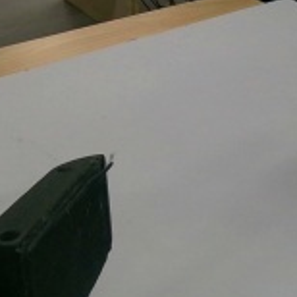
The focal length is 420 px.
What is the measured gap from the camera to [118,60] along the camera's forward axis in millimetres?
446

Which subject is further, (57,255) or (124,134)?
(124,134)

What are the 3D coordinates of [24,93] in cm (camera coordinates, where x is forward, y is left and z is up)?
(39.7, 10.8, 4.9)

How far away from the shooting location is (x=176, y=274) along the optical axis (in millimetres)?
248

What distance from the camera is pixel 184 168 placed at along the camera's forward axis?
320 millimetres

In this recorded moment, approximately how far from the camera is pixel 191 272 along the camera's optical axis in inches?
9.79

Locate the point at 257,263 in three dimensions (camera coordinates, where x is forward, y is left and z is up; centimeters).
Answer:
(25.2, -6.8, -7.2)

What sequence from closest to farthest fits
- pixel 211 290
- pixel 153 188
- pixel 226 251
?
pixel 211 290, pixel 226 251, pixel 153 188

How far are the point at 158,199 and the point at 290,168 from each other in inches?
4.25

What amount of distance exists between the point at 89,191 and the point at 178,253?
0.605 ft

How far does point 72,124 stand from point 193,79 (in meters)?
0.131

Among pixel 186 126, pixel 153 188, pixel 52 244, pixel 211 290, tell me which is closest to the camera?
pixel 52 244

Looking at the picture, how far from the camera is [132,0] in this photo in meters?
1.717

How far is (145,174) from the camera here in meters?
0.315

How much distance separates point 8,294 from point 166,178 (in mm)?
247

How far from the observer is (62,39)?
52.4cm

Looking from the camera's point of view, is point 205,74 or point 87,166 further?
point 205,74

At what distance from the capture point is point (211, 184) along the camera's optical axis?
307 millimetres

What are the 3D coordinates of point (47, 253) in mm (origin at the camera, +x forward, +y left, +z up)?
(72, 16, -17)

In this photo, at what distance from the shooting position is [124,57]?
45.4cm

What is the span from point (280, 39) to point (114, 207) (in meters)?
0.330

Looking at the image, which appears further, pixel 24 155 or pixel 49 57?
pixel 49 57

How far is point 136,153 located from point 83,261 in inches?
9.83
